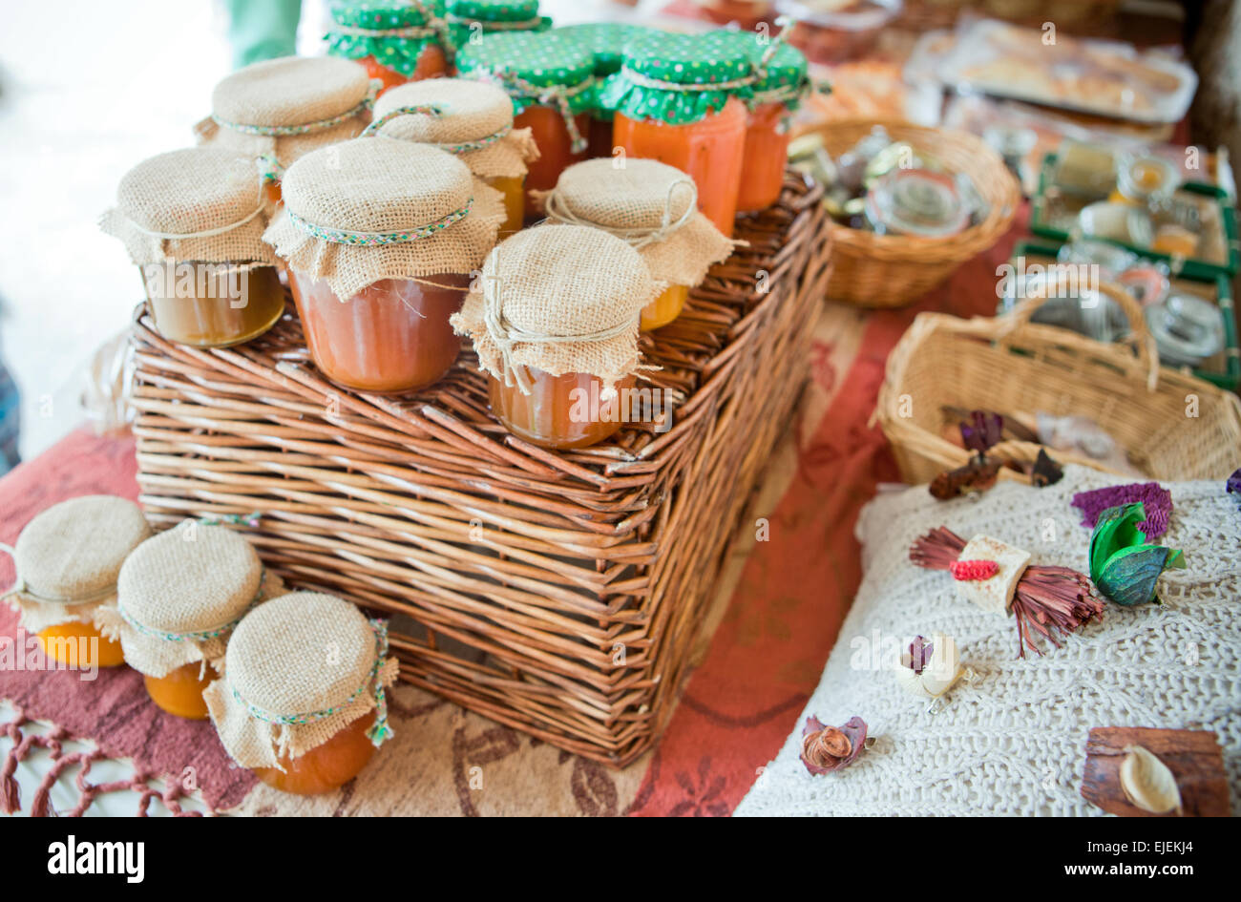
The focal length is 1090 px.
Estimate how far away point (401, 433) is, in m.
0.523
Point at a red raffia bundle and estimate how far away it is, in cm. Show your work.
Position in the image: (1031, 593)
Endpoints: (914, 541), (1101, 618)
Size in the image = sqrt((1101 - 914)**2 + (618 - 541)**2) = 202 px
Real size ~ 9.6 cm
Distance from the camera = focal length * real size / size in the image = 1090 * 9.6 / 202 = 51.8 cm
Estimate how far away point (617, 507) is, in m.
0.487
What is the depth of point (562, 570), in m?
0.509
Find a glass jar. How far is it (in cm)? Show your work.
Position in the image: (381, 330)
Endpoints: (302, 327), (459, 338)
Size in the image = sqrt((459 - 302)**2 + (338 - 327)**2) = 157 px
Real size ~ 7.4 cm
Distance from the camera = focal length * real size / size in the image = 1090 * 7.4 / 157 = 51.4 cm
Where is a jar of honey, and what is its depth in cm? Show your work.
Position in the image: (384, 257)
Endpoints: (376, 391), (389, 140)
Size in the image = sqrt((389 - 376)**2 + (391 - 140)**2) = 251 px
Real size ~ 11.2 cm
Distance from the camera = focal length * real size / size in the image = 1090 * 11.2 / 251 = 48.6 cm
